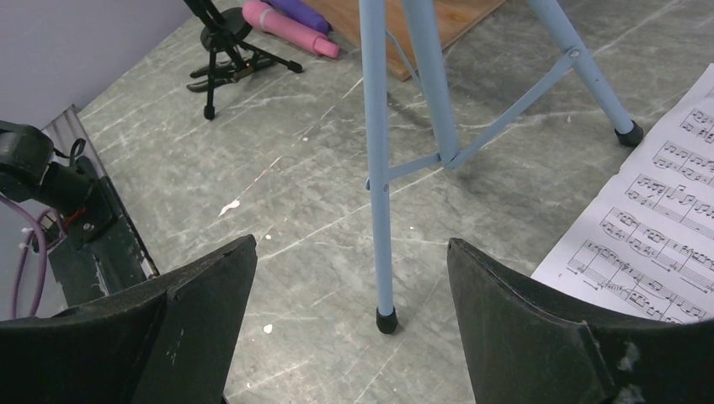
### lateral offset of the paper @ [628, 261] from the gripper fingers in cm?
22.5 to the right

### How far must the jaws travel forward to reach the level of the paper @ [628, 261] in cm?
7.4

